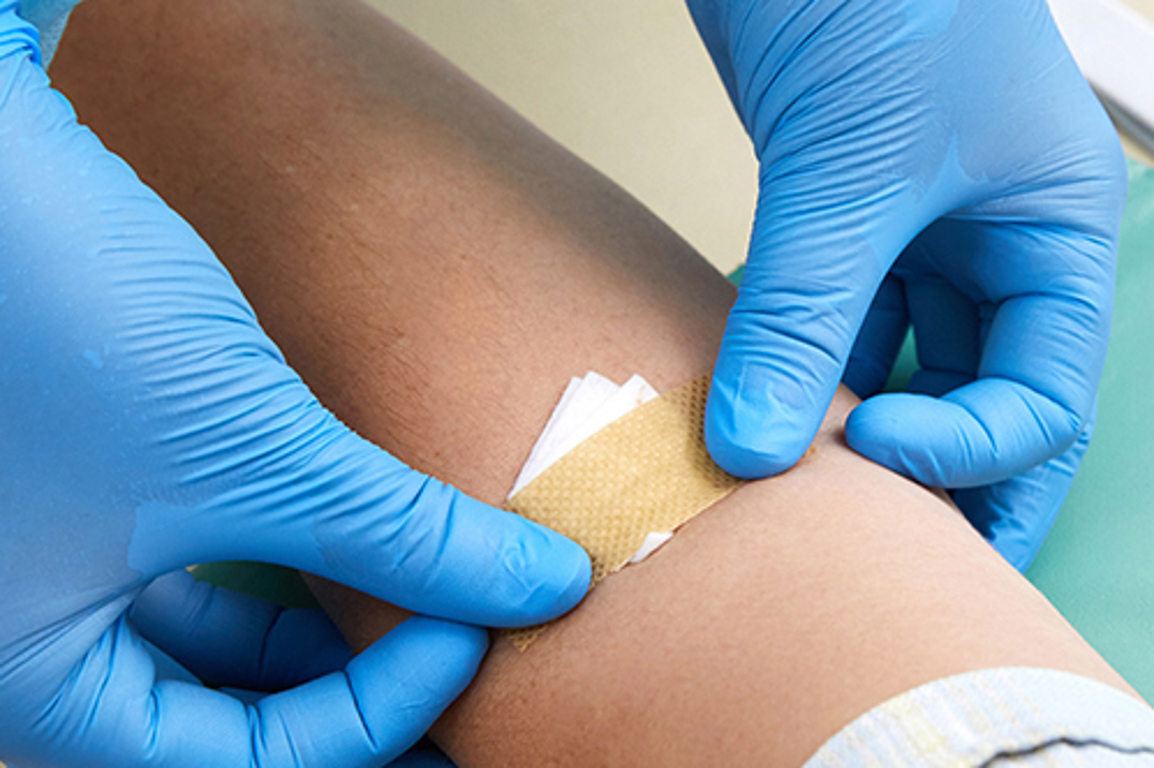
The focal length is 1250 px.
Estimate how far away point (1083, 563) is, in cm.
30.0
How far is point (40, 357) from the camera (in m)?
0.225
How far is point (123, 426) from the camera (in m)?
0.231
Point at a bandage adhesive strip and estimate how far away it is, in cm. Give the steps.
Location: (627, 484)
Edge pixels: (505, 632), (711, 380)
Span in pixels = √((711 − 505)² + (632 − 380)²) = 325 px
Real span ≈ 6.5 cm
Depth = focal length × real span ÷ span in pixels = 1250 × 6.5 ÷ 325 = 25.0 cm
